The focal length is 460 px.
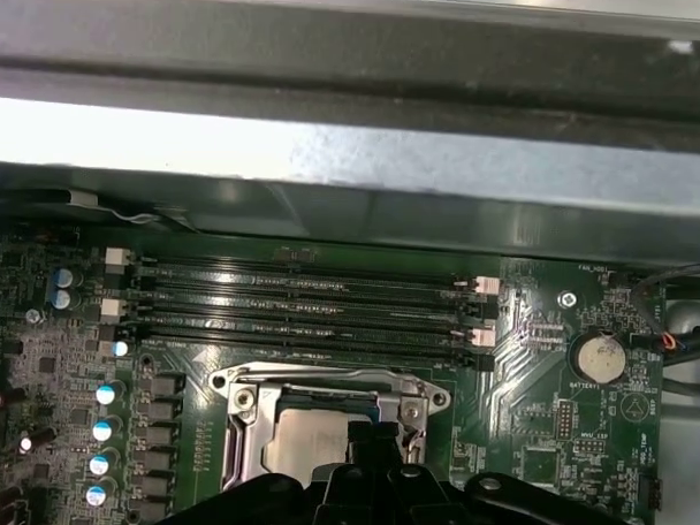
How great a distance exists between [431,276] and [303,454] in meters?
0.090

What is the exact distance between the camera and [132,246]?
19.4cm

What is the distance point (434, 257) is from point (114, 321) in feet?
0.436

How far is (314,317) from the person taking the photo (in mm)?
193

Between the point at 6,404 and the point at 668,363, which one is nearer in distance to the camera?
the point at 6,404

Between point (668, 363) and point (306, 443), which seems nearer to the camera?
point (306, 443)

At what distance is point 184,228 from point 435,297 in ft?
0.365

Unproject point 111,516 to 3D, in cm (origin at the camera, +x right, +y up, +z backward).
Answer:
(-10.1, -10.8, -19.0)

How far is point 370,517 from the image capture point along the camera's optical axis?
88 millimetres

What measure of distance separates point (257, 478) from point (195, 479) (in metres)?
0.102

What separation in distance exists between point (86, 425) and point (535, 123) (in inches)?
8.36

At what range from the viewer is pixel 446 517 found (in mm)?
91

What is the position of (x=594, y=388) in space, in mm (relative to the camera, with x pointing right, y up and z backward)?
(105, -54, -196)

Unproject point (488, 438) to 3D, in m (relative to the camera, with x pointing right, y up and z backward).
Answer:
(0.059, -0.075, -0.194)

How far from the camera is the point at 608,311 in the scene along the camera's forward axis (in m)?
0.197

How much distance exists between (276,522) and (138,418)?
0.394 feet

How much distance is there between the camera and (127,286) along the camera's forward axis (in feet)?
0.598

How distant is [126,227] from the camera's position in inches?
7.64

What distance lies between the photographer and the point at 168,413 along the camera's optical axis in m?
0.186

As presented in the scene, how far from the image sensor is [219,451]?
19.1 centimetres
